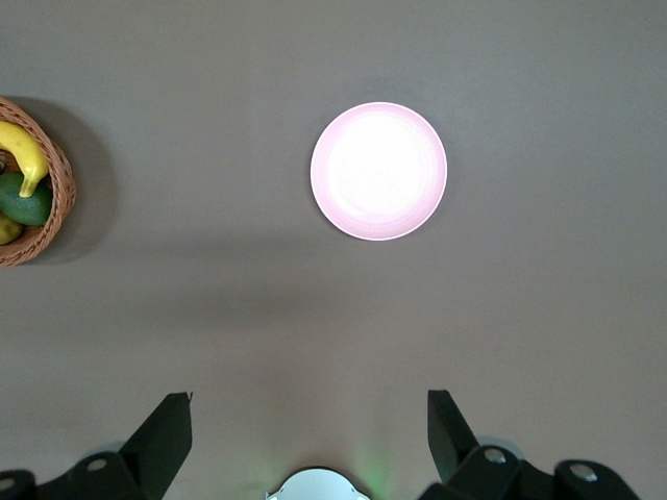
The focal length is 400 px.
(1) How far apart are the pale pink plate near <379, 170> and the spot at pixel <467, 411> in real space, point to point? In centimeters, please. Leave out the unit.
Solution: 43.4
(2) Depth to the spot at pixel <375, 227>, please. In centimeters, please. Leave out the unit.
Solution: 60.7
(3) What distance separates the spot at pixel <375, 227> from the spot at pixel <67, 198>? In centimeters, please. Leave out the unit.
Solution: 44.3
(4) Which has the larger distance to the camera, the spot at pixel <499, 327> or the spot at pixel <67, 198>?
Solution: spot at pixel <499, 327>
(5) Which is nearer to us in this shot, the spot at pixel <199, 438> or the spot at pixel <130, 77>?
Solution: spot at pixel <130, 77>
